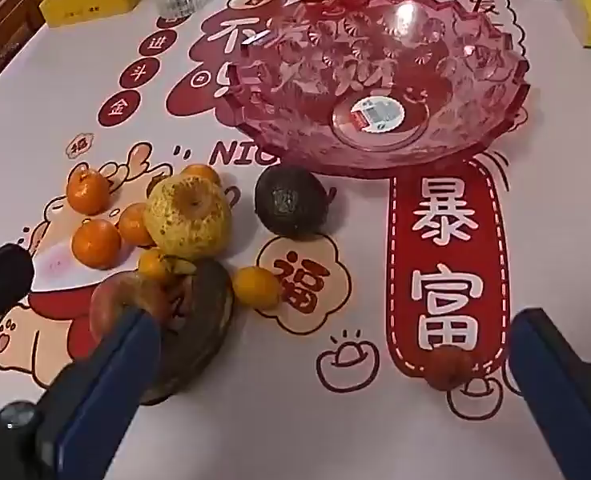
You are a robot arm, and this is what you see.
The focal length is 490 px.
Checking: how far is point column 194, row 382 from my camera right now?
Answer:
13.9 inches
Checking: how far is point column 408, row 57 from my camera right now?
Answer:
19.4 inches
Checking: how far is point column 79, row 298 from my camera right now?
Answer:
16.1 inches
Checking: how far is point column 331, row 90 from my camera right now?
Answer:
19.7 inches
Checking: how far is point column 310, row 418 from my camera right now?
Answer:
12.8 inches
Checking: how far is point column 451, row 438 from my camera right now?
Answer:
11.8 inches
